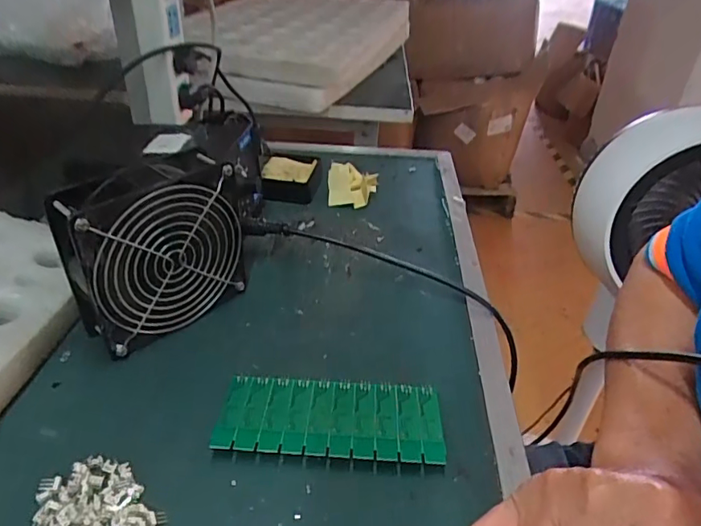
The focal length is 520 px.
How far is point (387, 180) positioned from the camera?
0.604 metres

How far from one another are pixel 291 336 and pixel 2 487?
0.197m

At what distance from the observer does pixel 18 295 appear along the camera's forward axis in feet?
1.204

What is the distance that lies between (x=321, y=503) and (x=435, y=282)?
0.686ft

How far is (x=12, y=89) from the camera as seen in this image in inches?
31.87

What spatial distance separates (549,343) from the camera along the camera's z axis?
1.548 m

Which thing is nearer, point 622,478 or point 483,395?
point 622,478

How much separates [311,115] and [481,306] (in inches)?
19.64

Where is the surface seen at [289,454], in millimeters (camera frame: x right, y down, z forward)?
(-36, 112, 304)

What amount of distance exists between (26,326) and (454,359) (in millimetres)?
300

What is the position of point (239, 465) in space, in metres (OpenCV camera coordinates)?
(-0.064, 0.118, 0.302)

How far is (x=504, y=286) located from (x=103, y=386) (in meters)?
1.597

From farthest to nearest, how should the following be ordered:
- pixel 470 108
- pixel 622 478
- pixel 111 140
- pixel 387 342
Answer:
pixel 470 108 > pixel 111 140 > pixel 387 342 > pixel 622 478

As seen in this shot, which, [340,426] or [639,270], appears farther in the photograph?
[639,270]

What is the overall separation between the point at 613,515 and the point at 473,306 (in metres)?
0.247

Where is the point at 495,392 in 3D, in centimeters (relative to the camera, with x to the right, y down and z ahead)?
(10.1, 9.0, 36.2)

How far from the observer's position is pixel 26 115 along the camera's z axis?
2.754 feet

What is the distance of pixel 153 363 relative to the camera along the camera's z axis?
36.6cm

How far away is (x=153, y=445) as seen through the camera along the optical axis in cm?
31.3

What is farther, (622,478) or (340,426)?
(340,426)

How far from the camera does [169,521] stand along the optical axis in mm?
278

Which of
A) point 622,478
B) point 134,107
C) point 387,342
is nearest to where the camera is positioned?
point 622,478

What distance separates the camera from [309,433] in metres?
0.316
